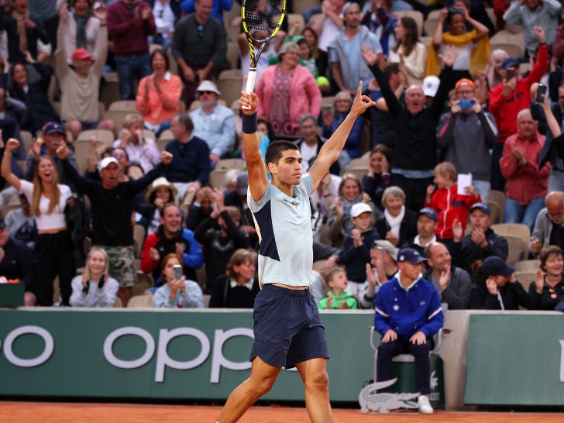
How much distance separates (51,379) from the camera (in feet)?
43.3

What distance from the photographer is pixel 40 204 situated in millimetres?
14620

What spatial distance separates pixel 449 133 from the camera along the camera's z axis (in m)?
14.8

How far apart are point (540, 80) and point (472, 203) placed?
2696 mm

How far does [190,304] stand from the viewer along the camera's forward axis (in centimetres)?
1337

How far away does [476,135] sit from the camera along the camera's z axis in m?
14.7

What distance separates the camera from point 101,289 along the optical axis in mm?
13677

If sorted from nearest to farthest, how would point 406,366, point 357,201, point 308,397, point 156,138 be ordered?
point 308,397 → point 406,366 → point 357,201 → point 156,138

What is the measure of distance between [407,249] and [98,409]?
4.07 meters

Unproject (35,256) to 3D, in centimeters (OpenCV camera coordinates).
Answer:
(-341, 62, 1465)

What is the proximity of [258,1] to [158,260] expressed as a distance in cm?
668

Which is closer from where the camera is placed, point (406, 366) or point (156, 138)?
point (406, 366)

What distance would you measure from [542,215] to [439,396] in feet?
8.88

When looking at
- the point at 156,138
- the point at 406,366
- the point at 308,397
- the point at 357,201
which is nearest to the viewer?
the point at 308,397

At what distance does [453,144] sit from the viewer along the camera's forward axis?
1484 cm

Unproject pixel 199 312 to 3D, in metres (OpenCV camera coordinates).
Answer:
(-1.01, 1.23, 12.90)

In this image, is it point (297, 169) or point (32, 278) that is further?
point (32, 278)

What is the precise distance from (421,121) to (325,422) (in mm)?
8557

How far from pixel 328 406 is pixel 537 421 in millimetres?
4503

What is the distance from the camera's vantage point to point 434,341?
1223 centimetres

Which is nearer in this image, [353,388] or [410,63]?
[353,388]

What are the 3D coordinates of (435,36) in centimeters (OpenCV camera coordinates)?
(241, -275, 1669)

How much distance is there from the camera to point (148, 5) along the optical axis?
18.7 metres
